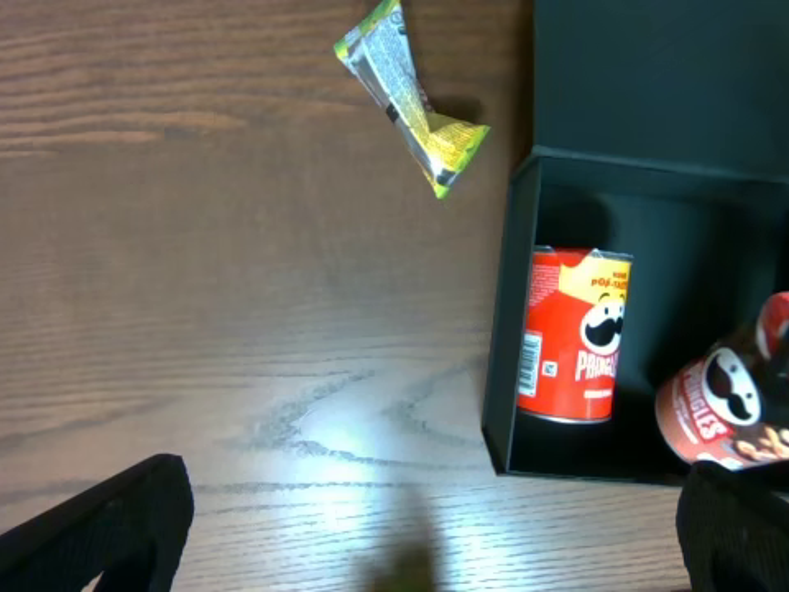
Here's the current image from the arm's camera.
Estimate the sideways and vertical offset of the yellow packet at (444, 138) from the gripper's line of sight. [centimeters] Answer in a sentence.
I'd say 0.8 centimeters to the right and 1.4 centimeters up.
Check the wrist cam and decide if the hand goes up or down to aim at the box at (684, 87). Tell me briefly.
Up.
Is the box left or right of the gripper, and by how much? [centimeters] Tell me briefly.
Approximately 14.1 centimeters to the right.
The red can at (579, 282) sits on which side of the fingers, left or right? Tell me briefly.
Should be right.
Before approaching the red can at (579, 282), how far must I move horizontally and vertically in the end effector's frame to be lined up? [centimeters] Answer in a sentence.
In the gripper's frame, pointing the fingers straight at the red can at (579, 282) calls for a shift of 8.5 centimeters to the right and 5.5 centimeters down.
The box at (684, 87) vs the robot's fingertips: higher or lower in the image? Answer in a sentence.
In the image, the box at (684, 87) appears higher than the robot's fingertips.
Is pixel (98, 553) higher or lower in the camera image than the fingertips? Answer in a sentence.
In the camera image, pixel (98, 553) appears lower than the fingertips.
